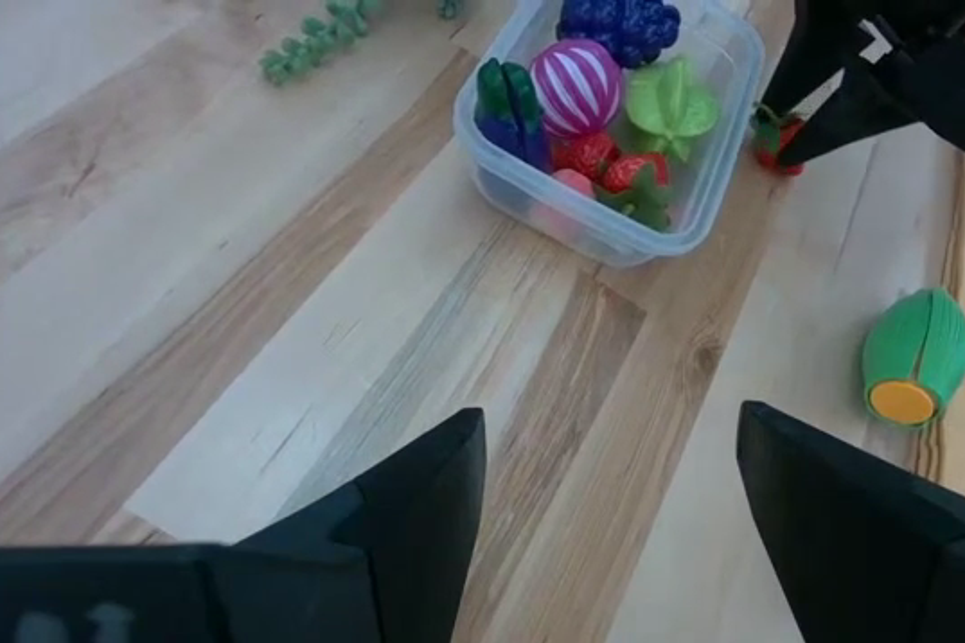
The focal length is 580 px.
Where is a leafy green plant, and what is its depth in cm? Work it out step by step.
Position in the image: (671, 105)
Opposite edges: (658, 64), (688, 159)
Size in the image = √((688 - 658)² + (159 - 64)²) = 100 px
True size ≈ 5.4 cm
Depth = focal length × true size / size in the image = 580 × 5.4 / 100 = 31.3 cm
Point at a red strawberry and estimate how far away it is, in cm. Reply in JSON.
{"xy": [588, 153], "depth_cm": 28.1}
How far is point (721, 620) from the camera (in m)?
0.24
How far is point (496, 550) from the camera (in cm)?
22.7
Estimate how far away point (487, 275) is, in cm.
27.3
